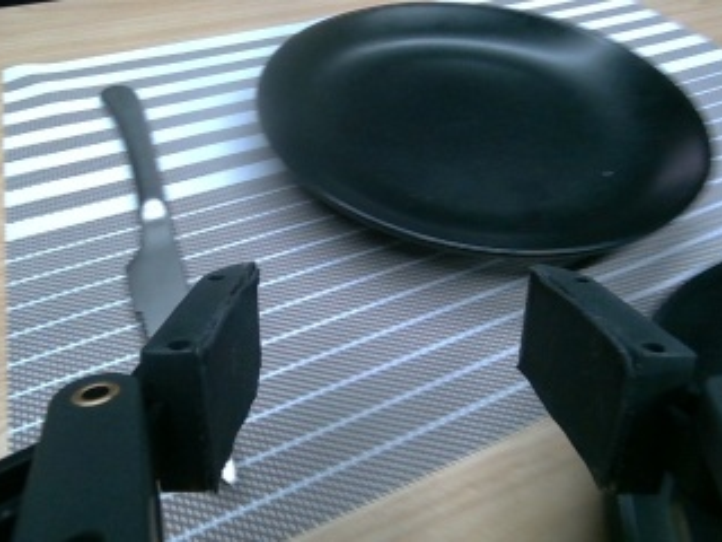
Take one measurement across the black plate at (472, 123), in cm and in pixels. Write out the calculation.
Physical size ≈ 20.1 cm
Edges: (257, 98), (709, 160)
Size in the image = √((709 − 257)² + (160 − 98)²) = 456 px
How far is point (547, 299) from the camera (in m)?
0.093
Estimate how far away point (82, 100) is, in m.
0.269
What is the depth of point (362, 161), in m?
0.227
